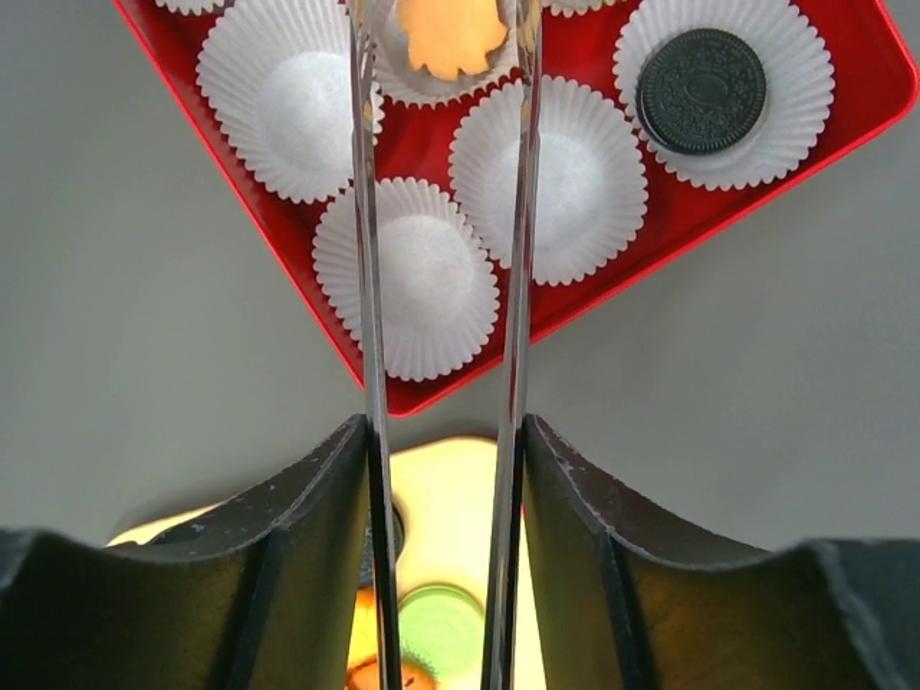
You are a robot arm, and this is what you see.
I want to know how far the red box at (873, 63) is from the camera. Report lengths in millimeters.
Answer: 177 millimetres from the camera.
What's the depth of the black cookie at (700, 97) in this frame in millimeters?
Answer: Looks like 213 millimetres.
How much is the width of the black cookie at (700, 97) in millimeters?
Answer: I'd put it at 48 millimetres.
